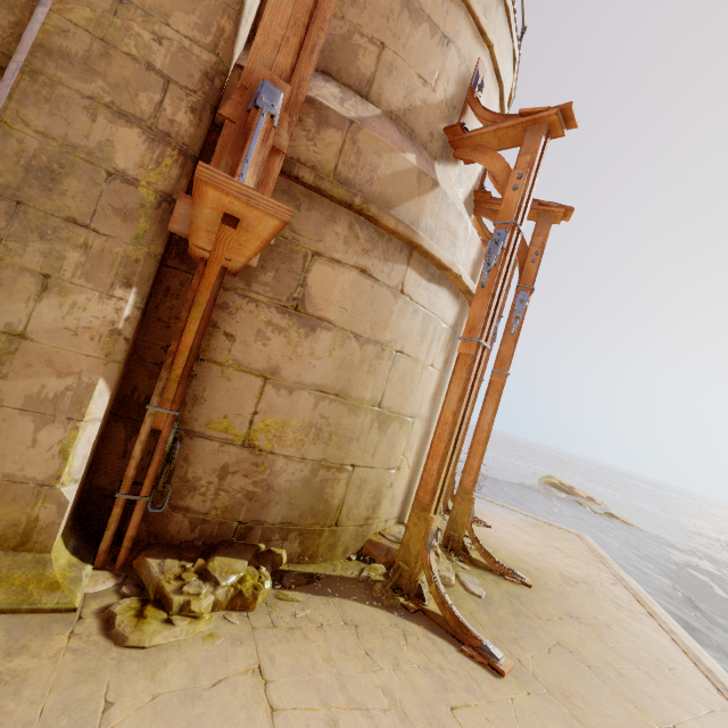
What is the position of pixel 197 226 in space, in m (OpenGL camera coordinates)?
(-0.89, 0.73, -1.94)

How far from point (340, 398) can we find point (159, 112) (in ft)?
8.49

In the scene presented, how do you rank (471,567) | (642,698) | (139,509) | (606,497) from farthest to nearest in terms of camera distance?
(606,497) > (471,567) > (642,698) > (139,509)

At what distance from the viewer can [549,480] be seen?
96.1 feet

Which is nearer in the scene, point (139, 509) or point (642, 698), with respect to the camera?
point (139, 509)

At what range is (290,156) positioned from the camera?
10.1 ft

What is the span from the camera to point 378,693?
7.35 ft

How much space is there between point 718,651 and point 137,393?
643 inches

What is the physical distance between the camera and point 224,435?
301cm

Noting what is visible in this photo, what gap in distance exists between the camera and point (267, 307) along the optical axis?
10.1ft

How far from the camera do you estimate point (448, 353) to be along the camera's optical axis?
15.2 ft

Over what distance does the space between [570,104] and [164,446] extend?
471 cm

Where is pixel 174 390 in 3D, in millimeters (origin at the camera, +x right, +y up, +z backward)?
(-1367, -193, -2627)

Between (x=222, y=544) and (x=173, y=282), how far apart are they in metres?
2.16

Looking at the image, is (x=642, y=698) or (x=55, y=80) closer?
(x=55, y=80)

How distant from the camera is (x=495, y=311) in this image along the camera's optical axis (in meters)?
3.64

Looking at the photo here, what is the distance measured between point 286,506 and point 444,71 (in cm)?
495

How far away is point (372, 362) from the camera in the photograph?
11.7 ft

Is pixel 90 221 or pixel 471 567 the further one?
pixel 471 567

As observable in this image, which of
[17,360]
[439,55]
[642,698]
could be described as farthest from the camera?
[439,55]

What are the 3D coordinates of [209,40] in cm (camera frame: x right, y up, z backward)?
(-116, 244, -275)

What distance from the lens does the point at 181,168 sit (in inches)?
104

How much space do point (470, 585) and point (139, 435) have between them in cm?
367
